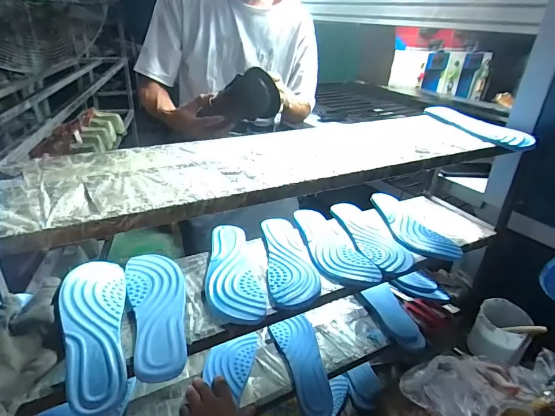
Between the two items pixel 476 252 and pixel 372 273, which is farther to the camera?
pixel 476 252

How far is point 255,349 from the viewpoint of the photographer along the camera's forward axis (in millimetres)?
699

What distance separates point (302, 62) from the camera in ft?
3.573

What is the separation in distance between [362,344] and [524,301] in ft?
1.152

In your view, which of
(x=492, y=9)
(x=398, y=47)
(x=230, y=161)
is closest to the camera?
(x=230, y=161)

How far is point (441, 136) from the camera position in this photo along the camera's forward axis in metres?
0.644

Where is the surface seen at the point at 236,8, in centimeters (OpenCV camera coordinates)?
(-11.0, -53.8, 98.9)

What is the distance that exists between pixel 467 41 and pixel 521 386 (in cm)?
206.9

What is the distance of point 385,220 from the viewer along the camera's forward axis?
30.94 inches

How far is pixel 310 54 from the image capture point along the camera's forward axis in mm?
1089

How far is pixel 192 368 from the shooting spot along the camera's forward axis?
0.665 meters

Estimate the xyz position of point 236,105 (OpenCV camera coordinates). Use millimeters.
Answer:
(-90, -228, 812)

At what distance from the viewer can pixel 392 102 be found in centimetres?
193.7

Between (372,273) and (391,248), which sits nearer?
(372,273)

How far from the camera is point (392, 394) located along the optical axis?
1.987 feet

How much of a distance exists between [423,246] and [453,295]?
227 mm

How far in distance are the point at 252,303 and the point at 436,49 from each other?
6.590 ft

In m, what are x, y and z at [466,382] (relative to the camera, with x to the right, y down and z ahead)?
(0.301, 0.278, 0.584)

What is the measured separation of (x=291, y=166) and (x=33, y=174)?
1.033 ft

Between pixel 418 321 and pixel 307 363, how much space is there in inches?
10.78

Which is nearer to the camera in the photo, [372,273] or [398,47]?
[372,273]

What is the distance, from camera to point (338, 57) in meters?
2.061

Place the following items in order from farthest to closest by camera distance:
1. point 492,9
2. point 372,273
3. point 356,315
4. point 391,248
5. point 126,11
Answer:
point 126,11, point 492,9, point 356,315, point 391,248, point 372,273
